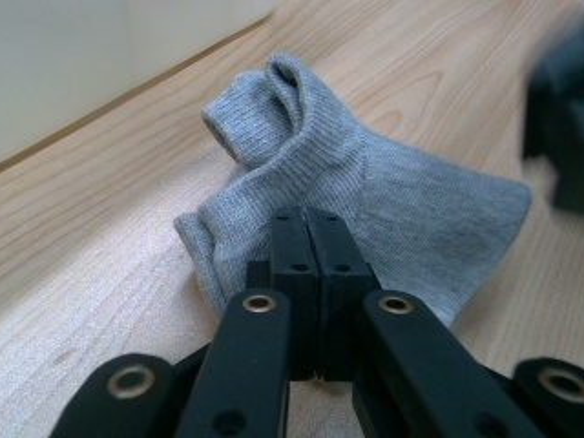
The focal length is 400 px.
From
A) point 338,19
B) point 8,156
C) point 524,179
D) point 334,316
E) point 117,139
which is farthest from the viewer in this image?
point 338,19

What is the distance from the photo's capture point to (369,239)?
10.7 centimetres

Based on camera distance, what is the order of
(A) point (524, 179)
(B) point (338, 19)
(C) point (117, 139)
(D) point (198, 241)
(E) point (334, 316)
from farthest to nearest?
(B) point (338, 19)
(A) point (524, 179)
(C) point (117, 139)
(D) point (198, 241)
(E) point (334, 316)

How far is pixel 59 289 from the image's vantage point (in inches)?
4.13

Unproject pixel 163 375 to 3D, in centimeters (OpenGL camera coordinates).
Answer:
(-1.8, -2.2, -5.5)

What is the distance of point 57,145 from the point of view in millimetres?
134

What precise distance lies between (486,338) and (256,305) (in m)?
0.089

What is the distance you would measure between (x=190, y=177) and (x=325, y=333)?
83 millimetres

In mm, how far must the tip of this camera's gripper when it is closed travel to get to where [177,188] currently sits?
49

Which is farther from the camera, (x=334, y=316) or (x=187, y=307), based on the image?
(x=187, y=307)

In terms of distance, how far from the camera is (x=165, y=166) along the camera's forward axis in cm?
13.8

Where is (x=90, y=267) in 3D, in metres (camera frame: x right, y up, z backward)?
(-0.058, -0.014, -0.110)

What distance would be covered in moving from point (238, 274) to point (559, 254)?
4.93 inches

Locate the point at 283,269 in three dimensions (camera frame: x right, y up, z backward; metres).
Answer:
(-0.002, -0.010, -0.075)

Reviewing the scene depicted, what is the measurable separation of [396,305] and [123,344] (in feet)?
0.234

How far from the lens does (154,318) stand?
0.106m

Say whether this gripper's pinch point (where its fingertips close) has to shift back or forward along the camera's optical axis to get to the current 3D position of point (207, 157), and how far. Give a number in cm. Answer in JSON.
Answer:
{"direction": "forward", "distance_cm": 3.2}

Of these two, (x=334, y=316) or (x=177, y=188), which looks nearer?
(x=334, y=316)

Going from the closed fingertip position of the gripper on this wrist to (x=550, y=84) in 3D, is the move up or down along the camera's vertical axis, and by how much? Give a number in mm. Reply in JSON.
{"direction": "up", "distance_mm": 25}

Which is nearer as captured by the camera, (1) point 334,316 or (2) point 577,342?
(1) point 334,316

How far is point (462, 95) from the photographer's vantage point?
0.664 ft

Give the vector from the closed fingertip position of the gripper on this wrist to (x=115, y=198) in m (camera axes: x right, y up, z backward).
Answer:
(-0.060, 0.013, -0.013)

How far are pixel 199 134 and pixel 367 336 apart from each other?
11.1cm

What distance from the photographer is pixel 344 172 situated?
10.5 centimetres

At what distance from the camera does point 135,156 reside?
13.8cm

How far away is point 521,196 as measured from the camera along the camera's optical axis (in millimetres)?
113
